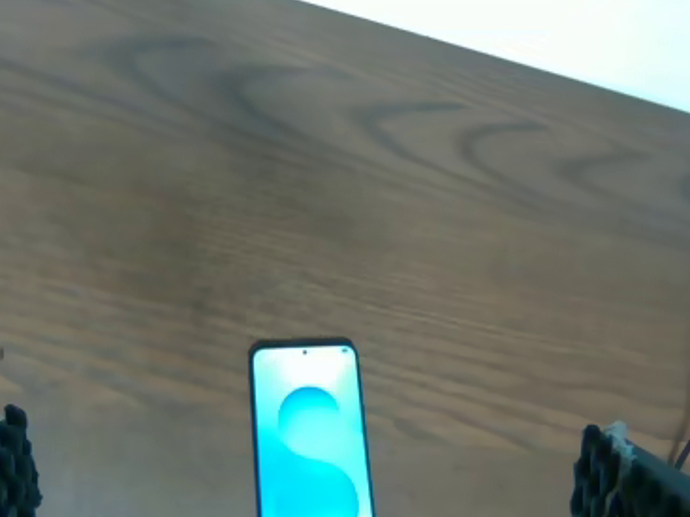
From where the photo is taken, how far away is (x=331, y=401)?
40.9 cm

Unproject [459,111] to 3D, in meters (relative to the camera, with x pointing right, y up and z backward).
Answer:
(0.099, 0.128, -0.539)

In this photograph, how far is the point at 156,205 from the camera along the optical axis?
0.420 meters

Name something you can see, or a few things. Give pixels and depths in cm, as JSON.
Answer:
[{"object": "phone", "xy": [311, 467], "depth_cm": 39.1}]

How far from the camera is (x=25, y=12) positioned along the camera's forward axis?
1.419 feet

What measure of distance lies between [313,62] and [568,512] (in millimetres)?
396

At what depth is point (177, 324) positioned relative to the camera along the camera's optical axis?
398mm

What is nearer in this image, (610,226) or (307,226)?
(307,226)

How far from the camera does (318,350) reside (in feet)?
1.368

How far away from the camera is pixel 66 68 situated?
1.409ft

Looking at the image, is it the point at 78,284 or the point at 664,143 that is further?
the point at 664,143

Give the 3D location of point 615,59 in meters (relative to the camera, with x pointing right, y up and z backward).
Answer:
(0.250, 0.185, -0.576)

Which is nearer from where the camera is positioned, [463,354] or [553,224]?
[463,354]

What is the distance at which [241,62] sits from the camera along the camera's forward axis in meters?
0.480

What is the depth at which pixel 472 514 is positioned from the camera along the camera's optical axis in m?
0.425

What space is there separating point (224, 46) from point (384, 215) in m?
0.185

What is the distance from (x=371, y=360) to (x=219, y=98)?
0.747ft

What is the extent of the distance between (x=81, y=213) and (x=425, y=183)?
26.4 centimetres
